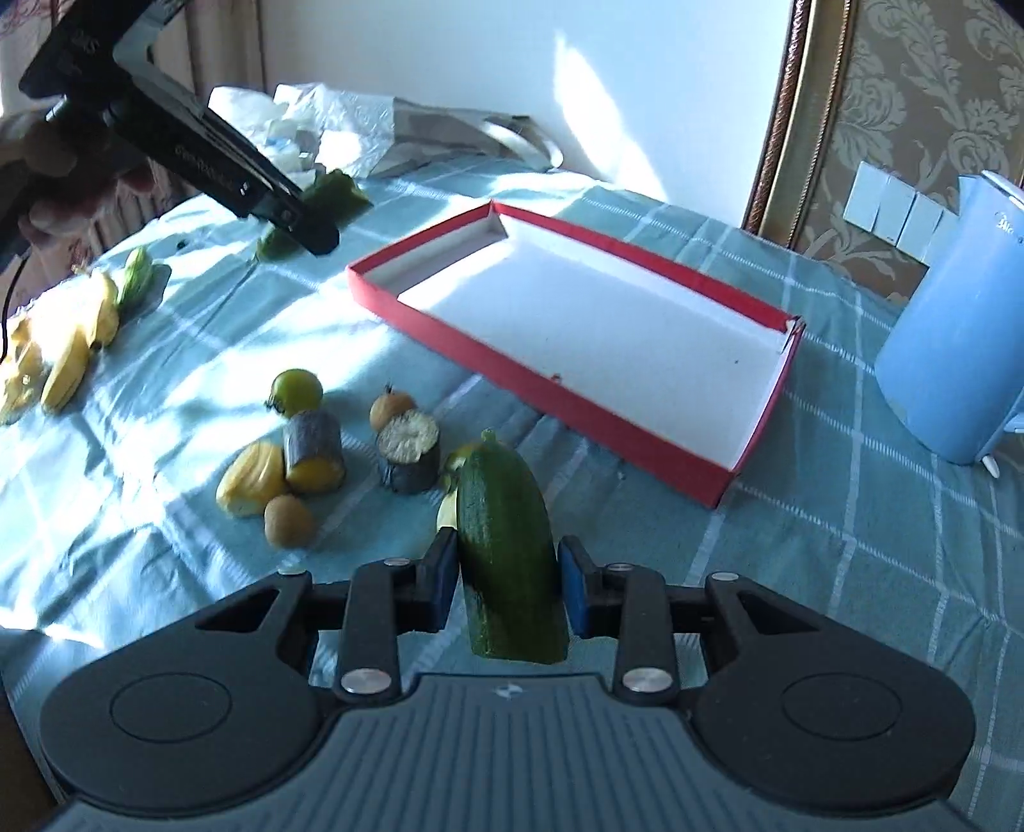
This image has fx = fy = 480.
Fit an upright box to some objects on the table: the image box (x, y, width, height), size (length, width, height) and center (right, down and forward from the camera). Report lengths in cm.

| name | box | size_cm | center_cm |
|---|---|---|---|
| brown kiwi fruit | [264, 495, 53, 54] | [2.6, 2.3, 2.1] | [-11.3, 5.7, 22.5] |

